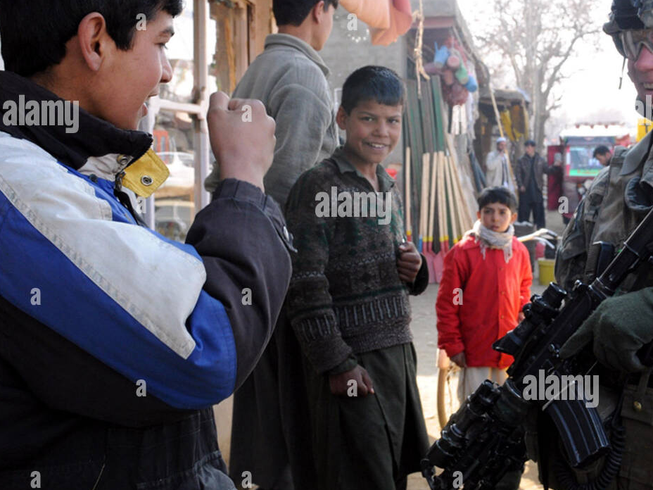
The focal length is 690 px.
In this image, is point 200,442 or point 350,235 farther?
point 350,235

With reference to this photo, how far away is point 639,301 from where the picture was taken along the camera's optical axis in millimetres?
1702

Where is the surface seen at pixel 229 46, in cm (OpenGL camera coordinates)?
(-67, 137, -483)

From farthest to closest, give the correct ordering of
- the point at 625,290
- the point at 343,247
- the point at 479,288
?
the point at 479,288
the point at 343,247
the point at 625,290

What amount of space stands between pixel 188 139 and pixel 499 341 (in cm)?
279

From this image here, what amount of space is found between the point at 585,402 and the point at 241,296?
1208 millimetres

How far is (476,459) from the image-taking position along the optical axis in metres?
2.17

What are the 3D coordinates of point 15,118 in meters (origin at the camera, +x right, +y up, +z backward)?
(-0.49, 0.20, -1.11)

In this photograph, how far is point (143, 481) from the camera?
113 centimetres

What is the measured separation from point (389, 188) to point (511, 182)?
490 inches

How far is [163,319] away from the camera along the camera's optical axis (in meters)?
0.97

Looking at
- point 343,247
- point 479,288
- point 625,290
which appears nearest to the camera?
point 625,290

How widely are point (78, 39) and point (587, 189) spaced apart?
1811 millimetres

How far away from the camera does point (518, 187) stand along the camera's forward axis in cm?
1499

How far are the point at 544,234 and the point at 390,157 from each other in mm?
5148

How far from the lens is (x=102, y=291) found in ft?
3.17

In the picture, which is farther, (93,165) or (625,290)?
(625,290)

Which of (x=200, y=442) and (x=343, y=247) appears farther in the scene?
(x=343, y=247)

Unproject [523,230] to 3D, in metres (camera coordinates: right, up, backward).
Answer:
(2.95, 0.22, -10.27)

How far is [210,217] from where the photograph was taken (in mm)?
1119

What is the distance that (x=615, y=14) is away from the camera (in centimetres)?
192

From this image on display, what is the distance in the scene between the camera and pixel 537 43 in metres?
30.2

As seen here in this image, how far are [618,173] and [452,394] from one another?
3.24 m
